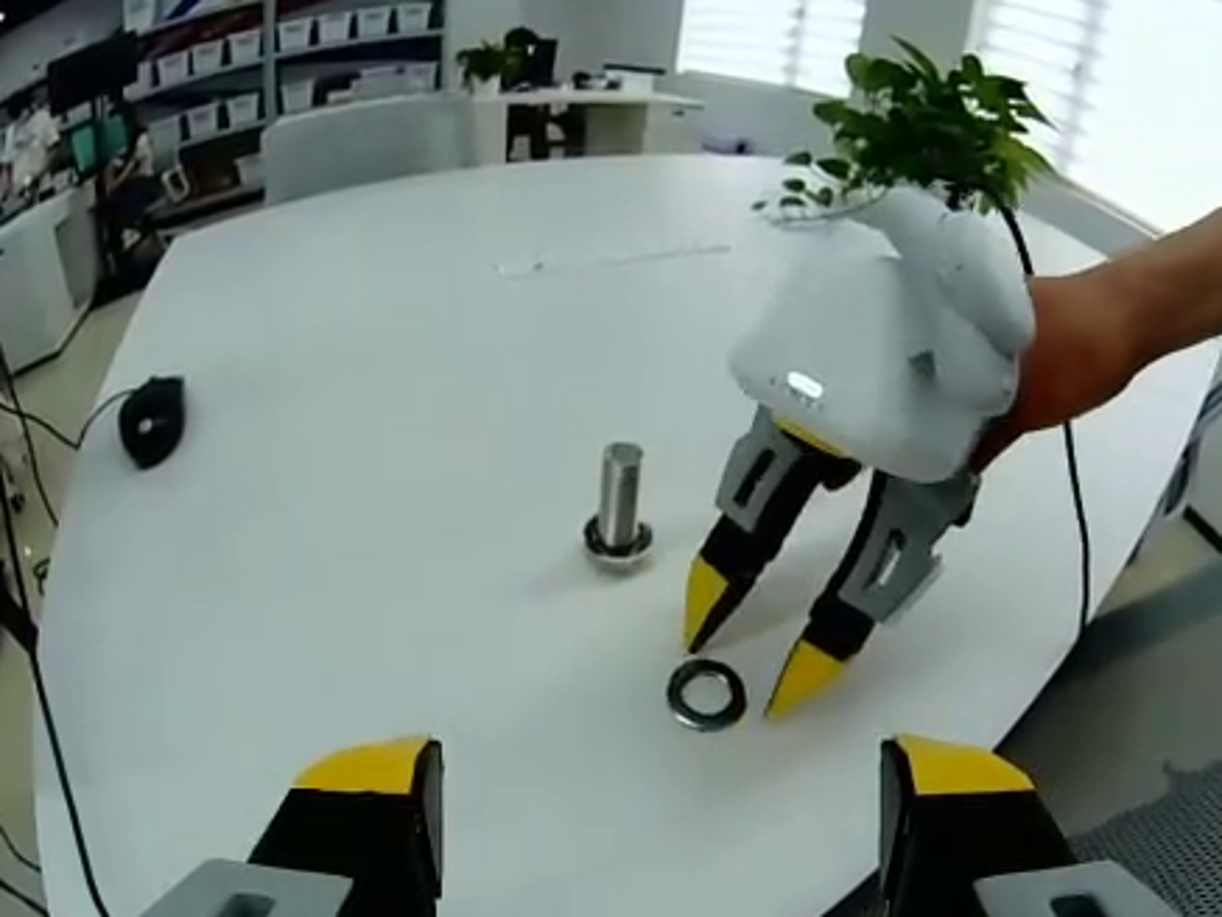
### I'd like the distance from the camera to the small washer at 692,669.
262 mm from the camera.

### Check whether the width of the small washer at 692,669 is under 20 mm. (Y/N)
N.

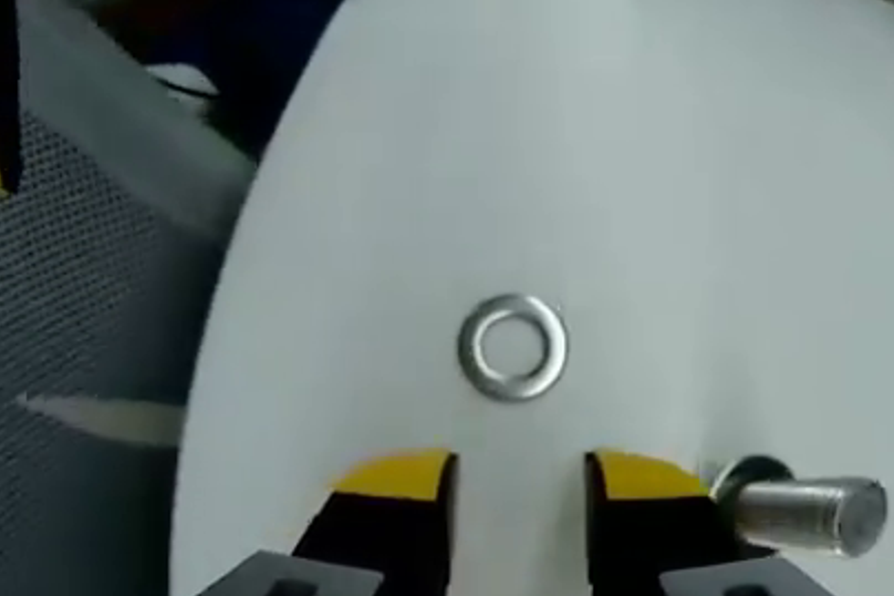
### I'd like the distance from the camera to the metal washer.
162 mm from the camera.

